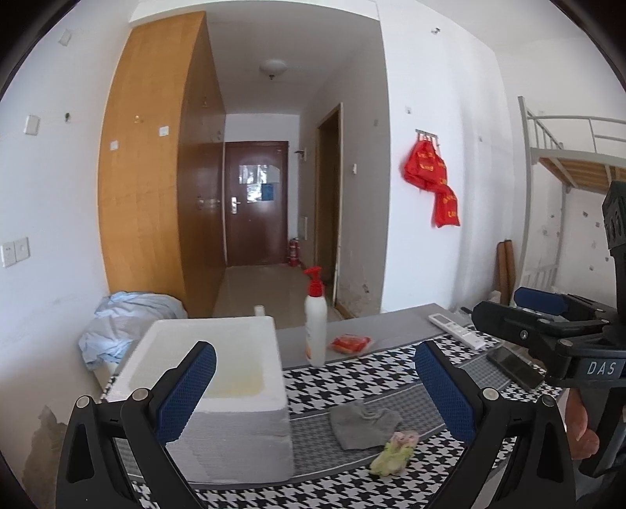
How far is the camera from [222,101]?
2462 mm

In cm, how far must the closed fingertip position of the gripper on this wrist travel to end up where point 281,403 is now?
9.0

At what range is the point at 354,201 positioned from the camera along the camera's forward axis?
1854 mm

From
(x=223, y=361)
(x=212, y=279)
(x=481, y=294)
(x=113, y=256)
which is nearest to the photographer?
(x=223, y=361)

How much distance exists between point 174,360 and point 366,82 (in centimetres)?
200.5

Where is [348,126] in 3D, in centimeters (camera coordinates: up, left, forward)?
(126.8, -28.8, 180.1)

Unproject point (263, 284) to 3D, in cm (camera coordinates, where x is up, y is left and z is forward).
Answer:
(-15.5, 65.5, 301.3)

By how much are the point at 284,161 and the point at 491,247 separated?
10.313 feet

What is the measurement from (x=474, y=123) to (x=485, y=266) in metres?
1.285

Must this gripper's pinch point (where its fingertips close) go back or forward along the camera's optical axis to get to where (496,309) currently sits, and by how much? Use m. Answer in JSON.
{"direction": "back", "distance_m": 0.025}

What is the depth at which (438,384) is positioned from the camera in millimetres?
82

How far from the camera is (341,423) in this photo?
0.302 meters

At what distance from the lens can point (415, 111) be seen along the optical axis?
1.243 meters

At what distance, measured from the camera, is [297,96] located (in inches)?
103.92

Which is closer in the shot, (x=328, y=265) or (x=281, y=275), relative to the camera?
(x=328, y=265)

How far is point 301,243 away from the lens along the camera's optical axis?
11.996 ft

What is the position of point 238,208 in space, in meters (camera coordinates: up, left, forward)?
(1.011, 1.196, 3.557)

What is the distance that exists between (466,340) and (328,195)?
8.278 feet

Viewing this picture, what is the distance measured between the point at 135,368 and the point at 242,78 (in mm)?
2976

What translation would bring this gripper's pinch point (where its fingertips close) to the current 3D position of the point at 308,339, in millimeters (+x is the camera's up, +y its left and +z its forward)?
(-92, 12, 316)

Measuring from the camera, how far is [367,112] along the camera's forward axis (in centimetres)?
146.2

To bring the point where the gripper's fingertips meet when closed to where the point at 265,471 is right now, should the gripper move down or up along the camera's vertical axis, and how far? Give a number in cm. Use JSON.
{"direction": "down", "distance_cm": 19.1}

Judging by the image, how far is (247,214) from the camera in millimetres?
3626

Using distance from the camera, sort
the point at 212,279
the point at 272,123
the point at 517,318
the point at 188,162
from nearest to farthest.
the point at 517,318, the point at 188,162, the point at 212,279, the point at 272,123

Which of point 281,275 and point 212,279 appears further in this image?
point 281,275

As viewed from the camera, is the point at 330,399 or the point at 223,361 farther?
the point at 330,399

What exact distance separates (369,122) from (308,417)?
5.824 feet
